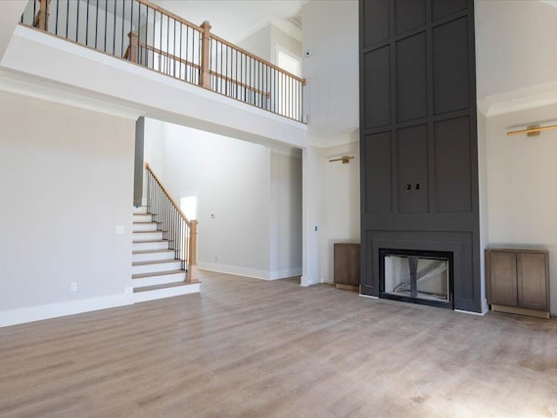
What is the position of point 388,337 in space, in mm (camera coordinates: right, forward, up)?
(1229, 3663, -1434)

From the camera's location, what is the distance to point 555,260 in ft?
14.5

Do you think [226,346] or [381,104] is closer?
[226,346]

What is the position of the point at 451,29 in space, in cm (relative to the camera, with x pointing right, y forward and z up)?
(261, 490, 269)

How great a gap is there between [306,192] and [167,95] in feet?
10.9

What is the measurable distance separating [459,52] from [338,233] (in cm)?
380

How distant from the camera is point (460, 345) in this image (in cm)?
341

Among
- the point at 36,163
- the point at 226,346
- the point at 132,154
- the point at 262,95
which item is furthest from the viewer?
the point at 262,95

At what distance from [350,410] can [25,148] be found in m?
4.88

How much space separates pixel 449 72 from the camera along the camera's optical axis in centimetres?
490

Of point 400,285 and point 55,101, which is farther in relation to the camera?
point 400,285

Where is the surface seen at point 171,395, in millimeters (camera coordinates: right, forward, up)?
(-777, 2438, -1365)

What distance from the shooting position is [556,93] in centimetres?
442

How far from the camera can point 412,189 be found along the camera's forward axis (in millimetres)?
5237

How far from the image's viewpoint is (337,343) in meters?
3.48

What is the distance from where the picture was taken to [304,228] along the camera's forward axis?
684 cm

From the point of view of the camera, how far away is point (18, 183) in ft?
14.3

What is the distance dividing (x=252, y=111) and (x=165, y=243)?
3.21 metres

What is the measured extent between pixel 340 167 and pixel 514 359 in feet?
15.1

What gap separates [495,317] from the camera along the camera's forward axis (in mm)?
4386

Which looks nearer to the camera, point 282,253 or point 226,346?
point 226,346

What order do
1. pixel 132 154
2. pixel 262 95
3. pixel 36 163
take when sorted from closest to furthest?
pixel 36 163, pixel 132 154, pixel 262 95

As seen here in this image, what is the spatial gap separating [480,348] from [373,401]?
67.4 inches
